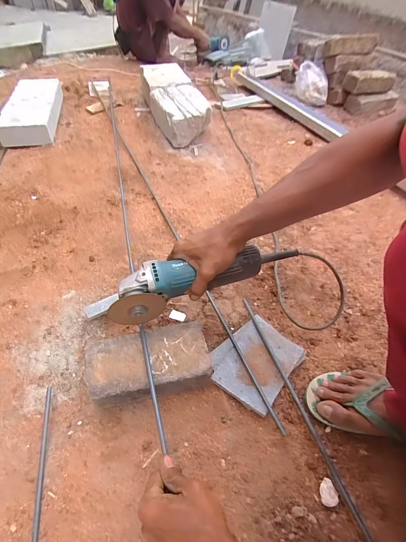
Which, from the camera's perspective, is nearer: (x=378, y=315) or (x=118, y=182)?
(x=378, y=315)

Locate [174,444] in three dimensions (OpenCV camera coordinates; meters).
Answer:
(-0.049, 0.292, 0.405)

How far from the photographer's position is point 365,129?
0.398m

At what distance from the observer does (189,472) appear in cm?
37.6

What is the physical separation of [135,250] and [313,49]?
5.159 ft

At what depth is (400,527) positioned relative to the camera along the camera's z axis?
0.346 metres

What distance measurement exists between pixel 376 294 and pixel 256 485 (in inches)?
19.66

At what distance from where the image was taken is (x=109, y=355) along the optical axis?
43.2 centimetres

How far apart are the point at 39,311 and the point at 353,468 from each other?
66.5 centimetres

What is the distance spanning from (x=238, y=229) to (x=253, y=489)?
0.393m

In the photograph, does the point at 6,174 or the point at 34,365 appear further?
the point at 6,174

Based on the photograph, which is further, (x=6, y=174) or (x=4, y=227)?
(x=6, y=174)

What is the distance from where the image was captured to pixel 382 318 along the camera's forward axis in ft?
2.020

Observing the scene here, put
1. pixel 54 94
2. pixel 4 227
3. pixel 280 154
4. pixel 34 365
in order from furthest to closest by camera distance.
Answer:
pixel 54 94, pixel 280 154, pixel 4 227, pixel 34 365

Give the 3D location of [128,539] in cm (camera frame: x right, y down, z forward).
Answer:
(-10.2, 37.1, 30.8)

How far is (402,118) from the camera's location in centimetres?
38.0

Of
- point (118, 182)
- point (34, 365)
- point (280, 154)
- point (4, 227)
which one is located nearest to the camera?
point (34, 365)

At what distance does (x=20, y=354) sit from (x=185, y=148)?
0.936m

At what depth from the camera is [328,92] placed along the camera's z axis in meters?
1.511

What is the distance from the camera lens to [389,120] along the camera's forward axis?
0.388 meters

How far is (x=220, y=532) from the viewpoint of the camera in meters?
0.234

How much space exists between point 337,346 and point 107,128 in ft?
3.998

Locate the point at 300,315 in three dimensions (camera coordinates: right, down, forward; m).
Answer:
(0.206, 0.106, 0.604)
